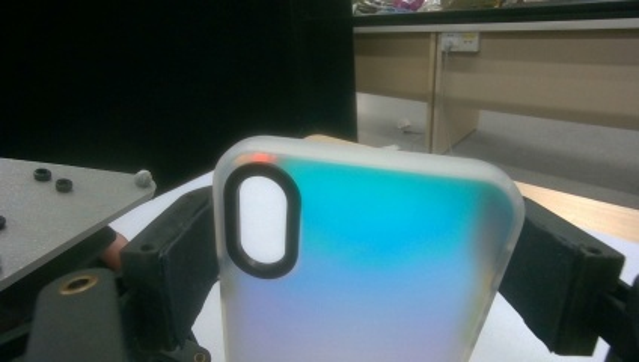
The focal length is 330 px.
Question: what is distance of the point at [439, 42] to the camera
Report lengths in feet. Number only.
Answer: 5.0

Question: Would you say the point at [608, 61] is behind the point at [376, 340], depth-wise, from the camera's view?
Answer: yes

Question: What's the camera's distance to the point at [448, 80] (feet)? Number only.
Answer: 5.2

